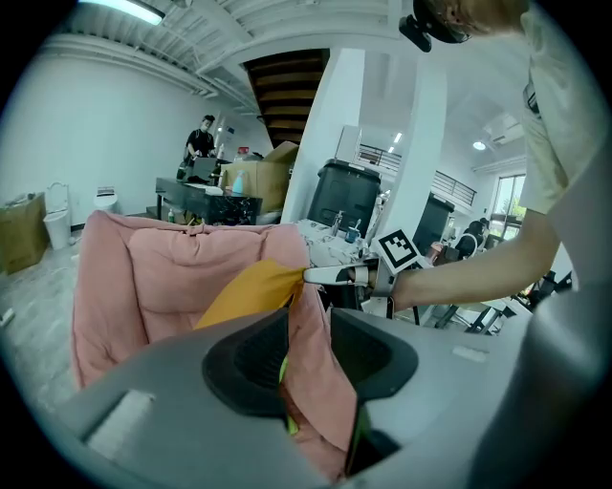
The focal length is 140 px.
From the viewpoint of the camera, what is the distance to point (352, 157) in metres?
1.96

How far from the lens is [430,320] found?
1024 millimetres

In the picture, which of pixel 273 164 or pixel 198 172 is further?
pixel 198 172

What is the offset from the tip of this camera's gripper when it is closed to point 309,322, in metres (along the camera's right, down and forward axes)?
(-0.004, 0.175, 0.259)

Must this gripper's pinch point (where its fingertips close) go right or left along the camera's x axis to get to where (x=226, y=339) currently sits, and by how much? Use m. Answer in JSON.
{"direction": "left", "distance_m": 0.044}

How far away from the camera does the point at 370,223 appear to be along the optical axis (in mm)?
1301

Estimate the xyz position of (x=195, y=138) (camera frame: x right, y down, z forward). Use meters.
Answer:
(-1.716, -1.569, 1.588)

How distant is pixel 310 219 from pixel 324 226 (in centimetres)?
33.2

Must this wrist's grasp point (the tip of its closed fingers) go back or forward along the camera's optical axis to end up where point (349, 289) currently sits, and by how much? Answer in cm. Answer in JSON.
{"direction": "forward", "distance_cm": 12.2}

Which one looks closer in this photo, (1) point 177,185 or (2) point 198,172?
(1) point 177,185

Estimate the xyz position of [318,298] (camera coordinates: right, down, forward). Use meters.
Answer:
(0.034, 0.179, 0.423)

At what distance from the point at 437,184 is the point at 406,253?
7378mm

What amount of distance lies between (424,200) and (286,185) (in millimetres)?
1232

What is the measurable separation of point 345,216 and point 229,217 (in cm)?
90.2

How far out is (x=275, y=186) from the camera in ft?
4.30

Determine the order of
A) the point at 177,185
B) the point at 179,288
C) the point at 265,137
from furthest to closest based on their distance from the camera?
the point at 265,137, the point at 177,185, the point at 179,288

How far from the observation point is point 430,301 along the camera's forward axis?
186 mm

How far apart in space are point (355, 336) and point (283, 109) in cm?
295.4

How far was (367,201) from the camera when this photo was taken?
1.16m

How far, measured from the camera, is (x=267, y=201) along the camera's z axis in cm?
126.8

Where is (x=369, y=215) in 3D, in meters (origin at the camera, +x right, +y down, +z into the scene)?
(0.543, -0.221, 1.204)

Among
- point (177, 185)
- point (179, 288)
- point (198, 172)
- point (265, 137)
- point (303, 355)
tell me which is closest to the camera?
point (179, 288)

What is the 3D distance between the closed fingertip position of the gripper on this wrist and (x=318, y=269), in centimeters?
11.6

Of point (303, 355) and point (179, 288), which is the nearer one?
point (179, 288)

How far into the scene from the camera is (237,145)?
316.3 cm

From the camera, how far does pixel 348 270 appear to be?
21.9 centimetres
